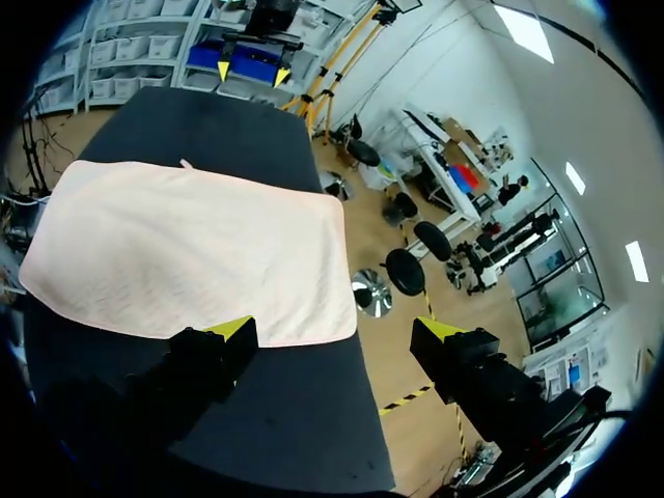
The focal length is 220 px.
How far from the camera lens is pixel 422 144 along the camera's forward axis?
63.51 inches

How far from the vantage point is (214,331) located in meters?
0.080

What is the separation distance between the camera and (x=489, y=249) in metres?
1.924

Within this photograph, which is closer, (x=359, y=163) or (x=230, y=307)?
(x=230, y=307)

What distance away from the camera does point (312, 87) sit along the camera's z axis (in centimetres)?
131.8

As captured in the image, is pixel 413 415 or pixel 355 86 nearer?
pixel 413 415

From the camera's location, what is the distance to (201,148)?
414 mm

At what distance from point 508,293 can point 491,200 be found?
1.703 metres

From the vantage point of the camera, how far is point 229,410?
0.710ft

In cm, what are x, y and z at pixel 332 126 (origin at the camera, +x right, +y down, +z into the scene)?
(-4.9, -131.2, 213.3)

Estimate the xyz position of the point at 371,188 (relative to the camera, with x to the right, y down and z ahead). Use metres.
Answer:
(0.341, -0.567, 2.069)

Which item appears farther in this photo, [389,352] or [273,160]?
[389,352]

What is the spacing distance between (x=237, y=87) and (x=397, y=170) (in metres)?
1.882

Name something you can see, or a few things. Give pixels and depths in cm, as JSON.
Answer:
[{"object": "towel", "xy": [188, 250], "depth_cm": 30.7}]

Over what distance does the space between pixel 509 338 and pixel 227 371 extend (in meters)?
3.596

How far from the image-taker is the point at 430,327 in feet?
0.286

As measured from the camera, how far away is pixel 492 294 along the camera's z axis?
2.518 meters

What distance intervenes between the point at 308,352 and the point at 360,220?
1485 millimetres
